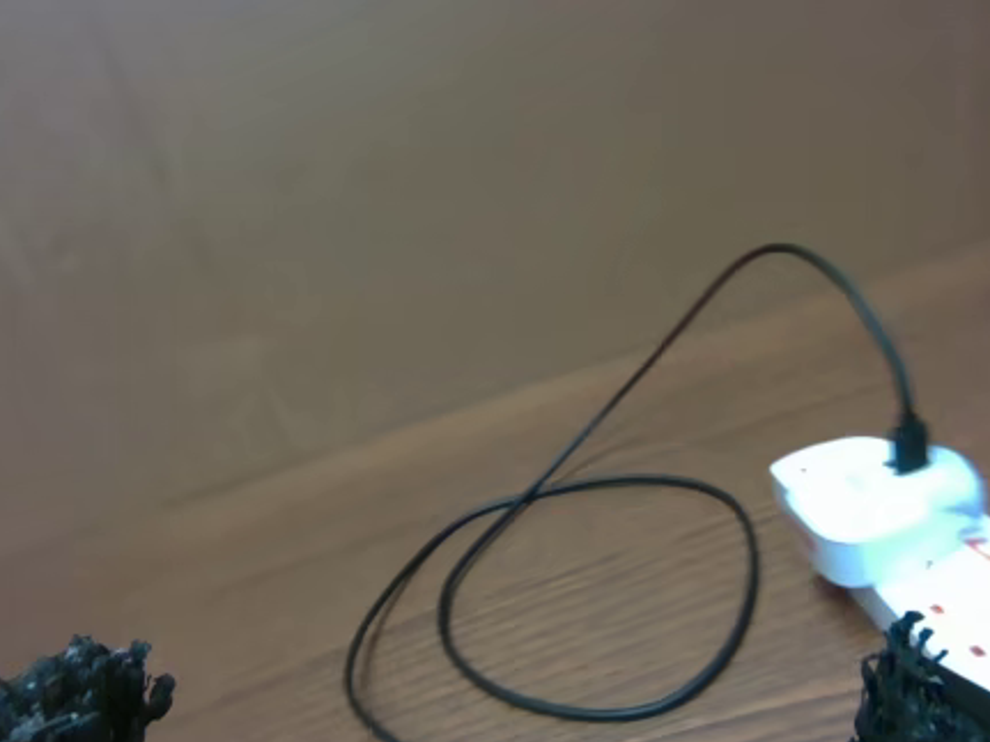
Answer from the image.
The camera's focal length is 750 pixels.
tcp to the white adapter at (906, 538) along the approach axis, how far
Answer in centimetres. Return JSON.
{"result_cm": 17}
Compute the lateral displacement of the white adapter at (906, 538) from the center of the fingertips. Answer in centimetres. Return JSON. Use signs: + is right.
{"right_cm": 15}
